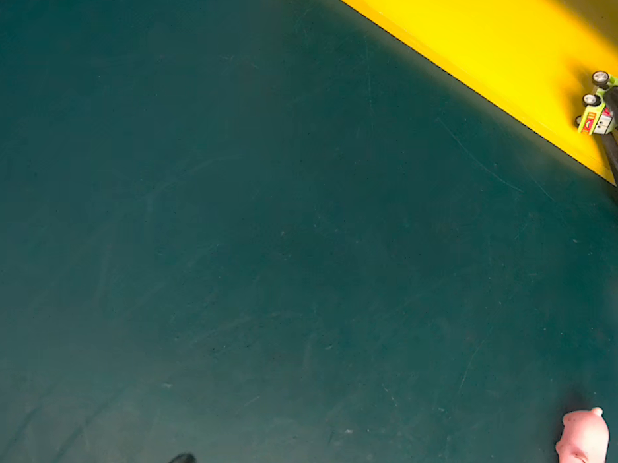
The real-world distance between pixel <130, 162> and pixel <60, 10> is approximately 4 inches.
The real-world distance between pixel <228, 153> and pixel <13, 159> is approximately 4 inches.
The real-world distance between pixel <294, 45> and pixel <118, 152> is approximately 5 inches.
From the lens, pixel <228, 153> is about 11 inches away.
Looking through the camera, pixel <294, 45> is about 12 inches away.
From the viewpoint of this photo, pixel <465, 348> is 11 inches away.
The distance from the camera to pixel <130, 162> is 11 inches.
